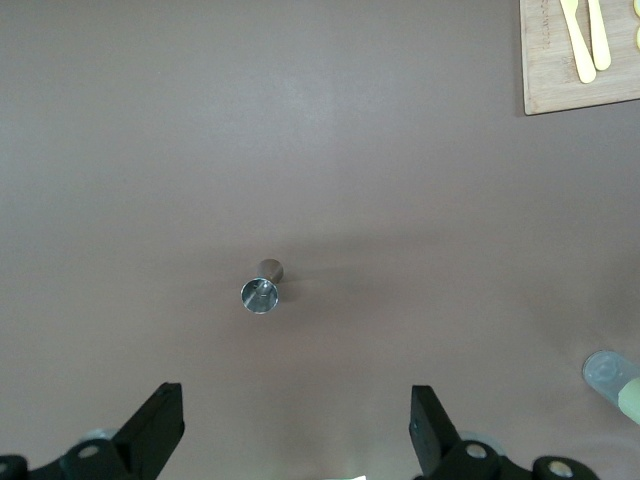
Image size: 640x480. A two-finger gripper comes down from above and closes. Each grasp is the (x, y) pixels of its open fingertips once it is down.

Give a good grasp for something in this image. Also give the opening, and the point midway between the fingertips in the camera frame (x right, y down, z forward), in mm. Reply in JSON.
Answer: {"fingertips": [[238, 280], [285, 296]], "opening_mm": 67, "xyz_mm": [-83, 60, 526]}

